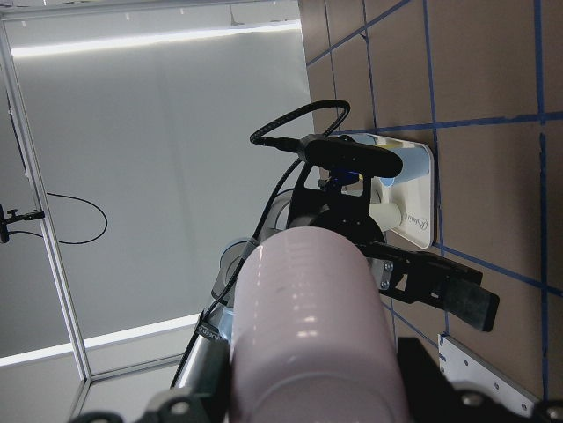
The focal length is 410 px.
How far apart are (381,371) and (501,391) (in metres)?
0.71

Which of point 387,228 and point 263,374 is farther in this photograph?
point 387,228

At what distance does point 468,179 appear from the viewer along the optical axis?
69.8cm

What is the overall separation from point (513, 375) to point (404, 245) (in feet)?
1.17

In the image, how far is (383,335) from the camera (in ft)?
0.46

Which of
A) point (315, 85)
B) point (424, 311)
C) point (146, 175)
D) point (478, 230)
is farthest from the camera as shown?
point (146, 175)

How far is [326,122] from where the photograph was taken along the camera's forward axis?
4.364 ft

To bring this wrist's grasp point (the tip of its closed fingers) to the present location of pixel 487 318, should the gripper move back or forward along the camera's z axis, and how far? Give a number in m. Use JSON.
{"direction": "forward", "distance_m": 0.072}

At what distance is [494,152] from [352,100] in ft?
1.75

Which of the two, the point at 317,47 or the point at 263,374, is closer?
the point at 263,374

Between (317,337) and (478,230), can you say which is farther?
(478,230)

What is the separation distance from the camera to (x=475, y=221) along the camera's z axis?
70.0 cm

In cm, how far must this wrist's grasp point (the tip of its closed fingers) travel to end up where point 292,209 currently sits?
19.3

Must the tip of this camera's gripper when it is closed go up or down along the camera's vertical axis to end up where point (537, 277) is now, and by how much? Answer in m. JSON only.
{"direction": "down", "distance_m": 0.037}

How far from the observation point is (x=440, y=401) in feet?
0.37

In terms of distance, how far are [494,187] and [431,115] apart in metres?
0.20

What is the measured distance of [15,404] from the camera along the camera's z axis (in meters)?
1.83

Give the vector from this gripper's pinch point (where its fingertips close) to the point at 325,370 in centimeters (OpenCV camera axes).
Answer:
(0.1, -0.9, -3.4)

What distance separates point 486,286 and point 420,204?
222mm

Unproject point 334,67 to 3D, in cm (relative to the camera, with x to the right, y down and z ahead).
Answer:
(14.7, -41.2, 117.1)

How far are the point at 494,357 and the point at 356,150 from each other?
57.3 centimetres

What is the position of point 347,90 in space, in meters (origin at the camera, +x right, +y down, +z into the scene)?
(0.175, -0.329, 1.112)

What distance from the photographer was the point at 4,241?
1183 millimetres

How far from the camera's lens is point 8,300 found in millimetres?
1739

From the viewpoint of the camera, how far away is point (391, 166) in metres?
0.35

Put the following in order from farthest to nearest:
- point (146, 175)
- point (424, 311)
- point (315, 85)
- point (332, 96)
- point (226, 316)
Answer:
point (146, 175), point (315, 85), point (332, 96), point (424, 311), point (226, 316)

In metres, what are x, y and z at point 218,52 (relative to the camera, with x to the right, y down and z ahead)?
(-0.266, -0.653, 1.681)
